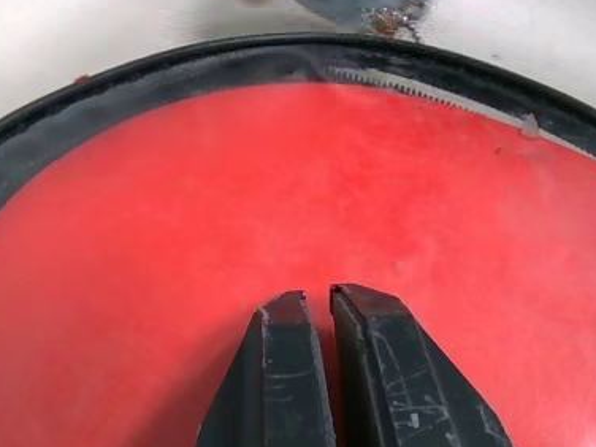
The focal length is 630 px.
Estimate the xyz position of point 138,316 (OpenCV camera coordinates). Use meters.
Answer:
(-0.027, 0.016, 0.104)

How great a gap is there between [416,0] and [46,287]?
0.487 ft

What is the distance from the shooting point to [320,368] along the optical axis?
7.5 cm

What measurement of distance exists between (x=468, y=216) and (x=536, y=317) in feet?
0.09

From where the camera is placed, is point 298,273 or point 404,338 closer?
point 404,338

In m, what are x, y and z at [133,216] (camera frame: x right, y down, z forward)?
(-0.032, -0.001, 0.119)

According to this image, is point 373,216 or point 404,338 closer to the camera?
point 404,338

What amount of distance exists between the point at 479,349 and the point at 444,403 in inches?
1.71

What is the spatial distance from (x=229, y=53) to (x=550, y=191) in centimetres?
8.5

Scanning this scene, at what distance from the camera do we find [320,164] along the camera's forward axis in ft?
0.45

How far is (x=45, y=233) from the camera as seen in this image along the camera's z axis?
0.369 feet

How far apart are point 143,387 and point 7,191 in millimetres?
51

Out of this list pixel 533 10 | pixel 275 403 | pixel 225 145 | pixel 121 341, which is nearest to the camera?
pixel 275 403

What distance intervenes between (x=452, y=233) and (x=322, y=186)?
1.12 inches

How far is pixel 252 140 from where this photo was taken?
14.0 centimetres

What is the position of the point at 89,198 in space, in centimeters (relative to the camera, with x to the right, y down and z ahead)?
(-4.1, -0.5, 12.0)

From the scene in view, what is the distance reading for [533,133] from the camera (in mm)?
167

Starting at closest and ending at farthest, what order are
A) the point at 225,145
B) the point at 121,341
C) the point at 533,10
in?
the point at 121,341 < the point at 225,145 < the point at 533,10

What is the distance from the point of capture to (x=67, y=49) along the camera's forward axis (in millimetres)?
179

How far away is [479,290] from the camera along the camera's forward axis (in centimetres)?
11.9

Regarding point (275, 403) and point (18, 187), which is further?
point (18, 187)

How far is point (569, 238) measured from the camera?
138mm

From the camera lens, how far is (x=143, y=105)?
14.4 centimetres
